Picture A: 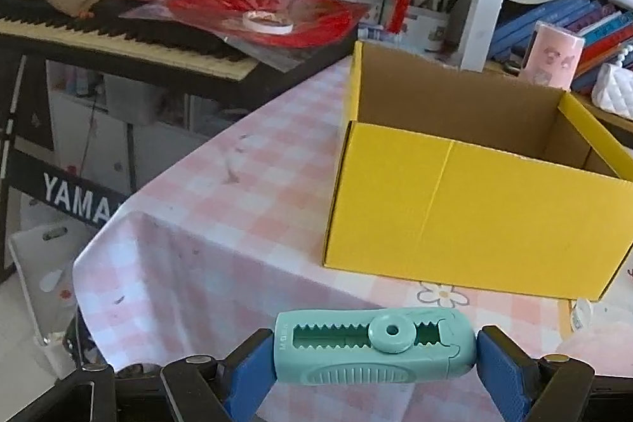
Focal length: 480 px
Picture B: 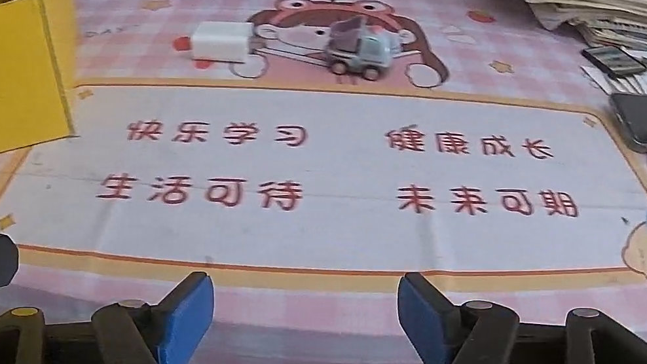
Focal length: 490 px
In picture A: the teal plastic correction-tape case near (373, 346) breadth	21 millimetres
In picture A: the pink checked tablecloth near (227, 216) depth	367 millimetres
